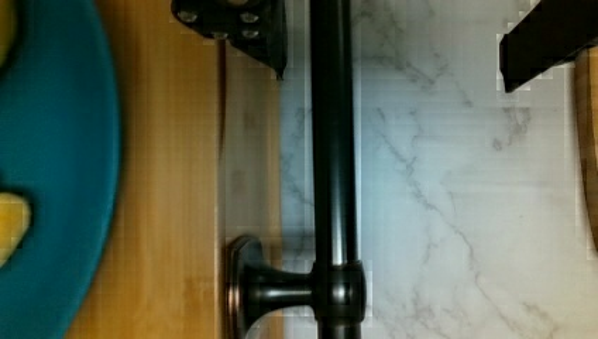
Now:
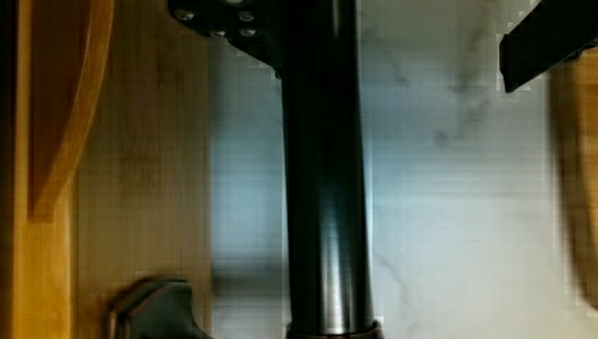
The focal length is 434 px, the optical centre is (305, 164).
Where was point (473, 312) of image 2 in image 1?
[519, 265]
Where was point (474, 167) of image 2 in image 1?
[521, 164]
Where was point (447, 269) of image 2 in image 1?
[501, 235]
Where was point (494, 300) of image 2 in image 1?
[534, 256]
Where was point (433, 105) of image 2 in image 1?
[491, 121]
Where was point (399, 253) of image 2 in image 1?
[467, 224]
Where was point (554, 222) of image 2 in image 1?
[578, 203]
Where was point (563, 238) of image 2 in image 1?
[584, 213]
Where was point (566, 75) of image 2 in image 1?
[587, 100]
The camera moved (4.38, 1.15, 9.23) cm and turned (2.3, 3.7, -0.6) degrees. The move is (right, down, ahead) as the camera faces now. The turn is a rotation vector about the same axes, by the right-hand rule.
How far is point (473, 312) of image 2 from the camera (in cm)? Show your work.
Same point in image 1: (519, 265)
Lens distortion: small
With the camera's turn undone = (519, 265) rotated by (-2.3, -3.7, 0.6) degrees = (486, 282)
Shift in y = 282 - 312 = -30 px
Pixels from centre = 282 - 164 = 118 px
Depth = (focal length * move down - pixels from centre * move ahead) / shift = (434 * 1.15 - 118 * 9.23) / (-30) = (499.1 - 1089.14) / (-30) = -590.04 / (-30) = 19.7 cm
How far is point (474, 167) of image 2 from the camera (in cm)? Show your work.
Same point in image 1: (521, 164)
Lens distortion: small
With the camera's turn undone = (521, 164) rotated by (-2.3, -3.7, 0.6) degrees = (487, 183)
Shift in y = 183 - 167 = 16 px
Pixels from centre = 183 - 164 = 19 px
Depth = (focal length * move down - pixels from centre * move ahead) / shift = (434 * 1.15 - 19 * 9.23) / 16 = (499.1 - 175.37) / 16 = 323.73 / 16 = 20.2 cm
